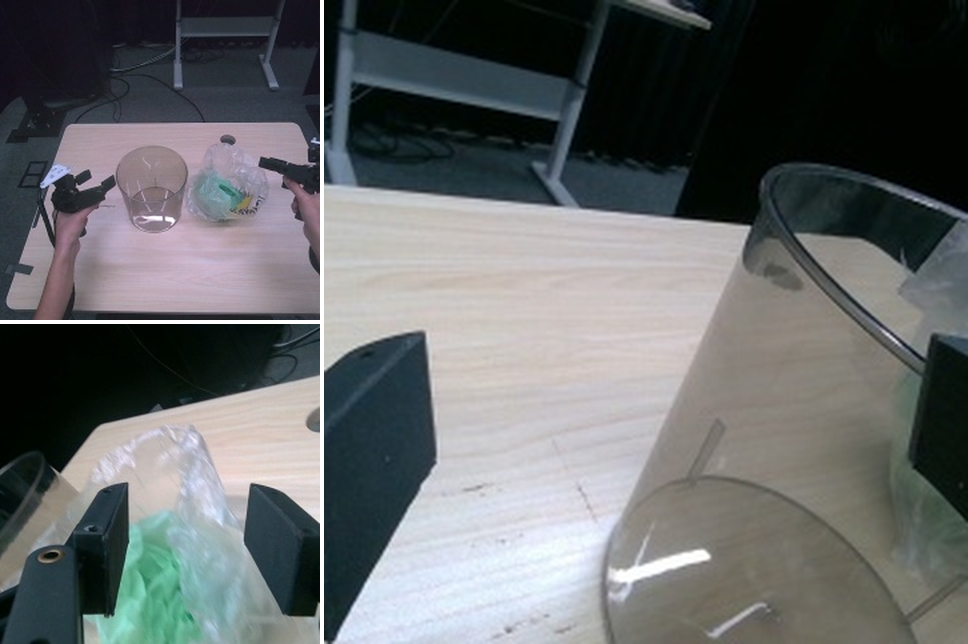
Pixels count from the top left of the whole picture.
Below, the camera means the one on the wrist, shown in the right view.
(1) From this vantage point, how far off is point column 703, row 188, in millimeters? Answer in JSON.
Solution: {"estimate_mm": 1705}
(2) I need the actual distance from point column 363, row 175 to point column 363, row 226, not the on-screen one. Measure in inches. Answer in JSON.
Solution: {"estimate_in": 66.4}
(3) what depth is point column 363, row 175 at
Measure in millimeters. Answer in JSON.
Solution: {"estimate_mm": 1819}
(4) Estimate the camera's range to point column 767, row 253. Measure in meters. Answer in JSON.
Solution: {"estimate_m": 0.133}
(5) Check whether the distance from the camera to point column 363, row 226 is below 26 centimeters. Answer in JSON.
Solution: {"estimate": false}
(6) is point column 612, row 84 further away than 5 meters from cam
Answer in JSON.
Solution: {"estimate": false}
